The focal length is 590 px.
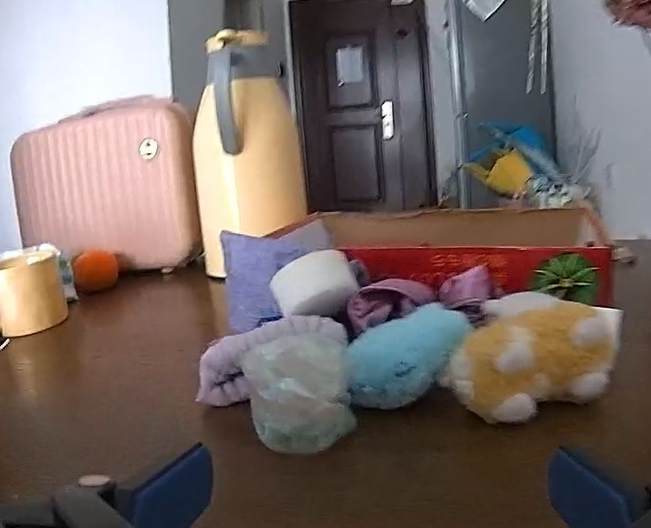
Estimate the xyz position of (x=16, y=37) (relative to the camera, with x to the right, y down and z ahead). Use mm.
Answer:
(-1908, -1401, 3074)

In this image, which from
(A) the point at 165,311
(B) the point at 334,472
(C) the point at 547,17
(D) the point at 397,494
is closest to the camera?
(D) the point at 397,494

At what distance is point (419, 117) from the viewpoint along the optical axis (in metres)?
4.894

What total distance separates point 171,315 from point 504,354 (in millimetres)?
398

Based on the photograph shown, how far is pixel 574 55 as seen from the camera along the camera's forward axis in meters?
2.401

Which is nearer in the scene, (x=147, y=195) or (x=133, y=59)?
(x=147, y=195)

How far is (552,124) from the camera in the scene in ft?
10.055

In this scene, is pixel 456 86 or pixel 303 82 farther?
pixel 303 82

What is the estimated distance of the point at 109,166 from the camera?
788mm

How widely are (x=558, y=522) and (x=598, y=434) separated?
0.280ft

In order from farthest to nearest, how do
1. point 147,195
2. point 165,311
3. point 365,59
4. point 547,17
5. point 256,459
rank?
point 365,59
point 547,17
point 147,195
point 165,311
point 256,459

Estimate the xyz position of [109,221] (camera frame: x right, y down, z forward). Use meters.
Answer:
(-0.310, -0.064, 0.807)

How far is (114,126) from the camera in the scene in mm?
773

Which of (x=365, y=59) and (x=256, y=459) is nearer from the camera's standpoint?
(x=256, y=459)

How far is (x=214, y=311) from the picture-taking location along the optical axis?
0.613 meters

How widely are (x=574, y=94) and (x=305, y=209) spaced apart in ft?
7.226

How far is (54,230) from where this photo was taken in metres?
0.824

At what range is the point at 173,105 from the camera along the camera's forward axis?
2.629 ft

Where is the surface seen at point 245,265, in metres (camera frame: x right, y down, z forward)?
(-0.066, 0.001, 0.489)

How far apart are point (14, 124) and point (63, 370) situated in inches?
131.43

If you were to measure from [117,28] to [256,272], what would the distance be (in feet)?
9.800

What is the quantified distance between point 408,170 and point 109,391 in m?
4.765

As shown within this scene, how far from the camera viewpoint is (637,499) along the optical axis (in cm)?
9.4
